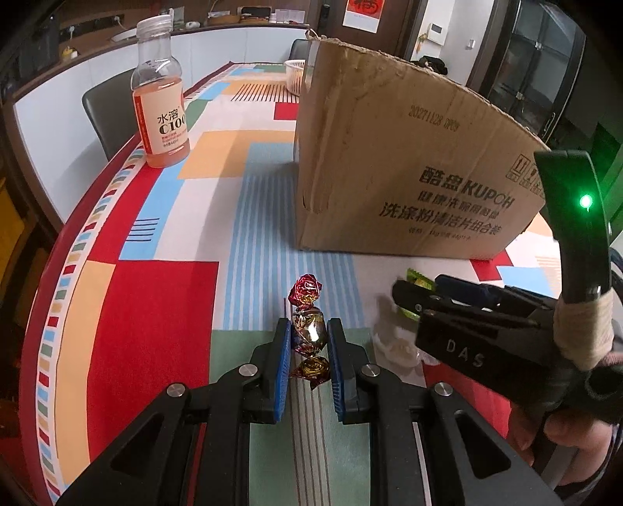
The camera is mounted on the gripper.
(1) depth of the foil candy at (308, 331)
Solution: 0.110 metres
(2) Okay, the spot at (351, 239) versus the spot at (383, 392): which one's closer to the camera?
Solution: the spot at (383, 392)
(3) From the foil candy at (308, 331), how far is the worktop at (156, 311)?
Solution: 0.115 metres
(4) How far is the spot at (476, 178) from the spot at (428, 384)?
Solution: 0.149 metres
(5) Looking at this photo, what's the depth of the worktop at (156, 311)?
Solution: 0.145 metres
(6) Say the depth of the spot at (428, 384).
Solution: 0.143 metres
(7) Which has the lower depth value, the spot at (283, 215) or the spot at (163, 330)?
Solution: the spot at (163, 330)
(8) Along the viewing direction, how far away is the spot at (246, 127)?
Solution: 0.315 metres
